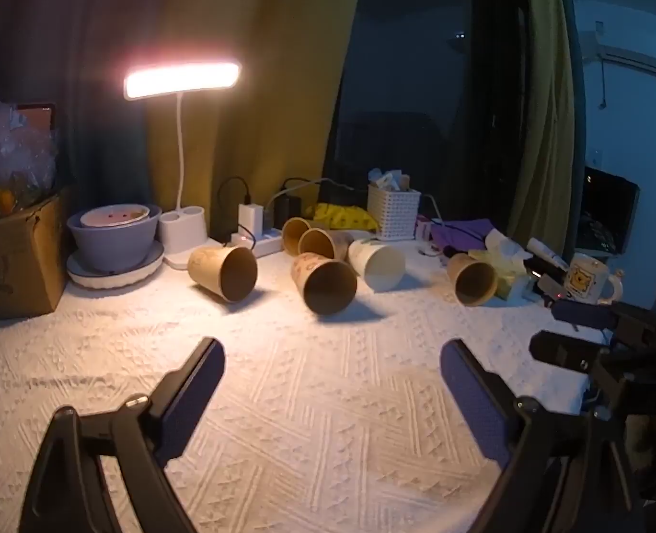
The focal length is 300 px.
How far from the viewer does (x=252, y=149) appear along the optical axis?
0.51 metres

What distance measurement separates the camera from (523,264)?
0.43 meters

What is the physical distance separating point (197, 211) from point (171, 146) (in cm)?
12.9

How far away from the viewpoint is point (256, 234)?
20.24 inches

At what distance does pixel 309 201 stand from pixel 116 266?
407mm

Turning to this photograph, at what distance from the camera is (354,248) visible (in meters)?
0.47

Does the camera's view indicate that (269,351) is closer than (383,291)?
Yes

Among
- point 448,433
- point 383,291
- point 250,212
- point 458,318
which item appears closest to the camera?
point 448,433

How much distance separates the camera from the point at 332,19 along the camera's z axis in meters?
0.42

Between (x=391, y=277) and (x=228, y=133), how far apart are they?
38.2 cm

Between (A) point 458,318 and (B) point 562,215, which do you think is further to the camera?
(B) point 562,215

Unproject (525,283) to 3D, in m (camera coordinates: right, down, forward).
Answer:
(0.341, 0.031, 0.424)

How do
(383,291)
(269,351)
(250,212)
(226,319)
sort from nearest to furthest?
1. (269,351)
2. (226,319)
3. (383,291)
4. (250,212)

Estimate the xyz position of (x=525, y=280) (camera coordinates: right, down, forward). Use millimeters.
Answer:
(338, 25, 420)

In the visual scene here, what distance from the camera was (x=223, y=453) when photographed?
0.559ft

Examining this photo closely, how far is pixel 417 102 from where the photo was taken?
0.86 meters

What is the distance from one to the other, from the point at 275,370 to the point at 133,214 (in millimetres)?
363

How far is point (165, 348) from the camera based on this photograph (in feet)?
0.85

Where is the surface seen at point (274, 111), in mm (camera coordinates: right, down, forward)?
(-99, -287, 487)

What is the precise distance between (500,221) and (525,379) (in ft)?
3.37

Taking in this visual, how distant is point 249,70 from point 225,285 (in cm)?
38.6

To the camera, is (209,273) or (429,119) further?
(429,119)

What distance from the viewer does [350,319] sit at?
0.36m
